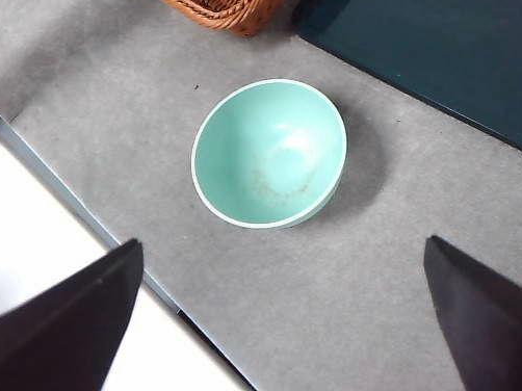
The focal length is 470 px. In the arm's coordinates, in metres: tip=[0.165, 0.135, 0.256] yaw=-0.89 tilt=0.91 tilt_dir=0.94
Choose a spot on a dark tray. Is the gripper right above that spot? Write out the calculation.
Dark tray: at (463, 28)
Spot straight below the gripper: (388, 343)
Error right in the picture ≈ 0.088 m
Error up in the picture ≈ 0.242 m
Picture right, in the arm's axes = (cos(yaw), sin(yaw)) = (cos(-0.89), sin(-0.89)) = (0.629, -0.777)
Picture up, in the arm's axes = (-sin(yaw), cos(yaw)) = (0.777, 0.629)
Move = error right × picture right + error up × picture up = 0.088 × (0.629, -0.777) + 0.242 × (0.777, 0.629) = (0.243, 0.084) m
Target = tip + move = (0.165, 0.135) + (0.243, 0.084) = (0.408, 0.219) m
Distance to move = √(0.243² + 0.084²) = 0.257 m
Lined up (within 0.02 m)? 0.257 ≥ 0.02, so no
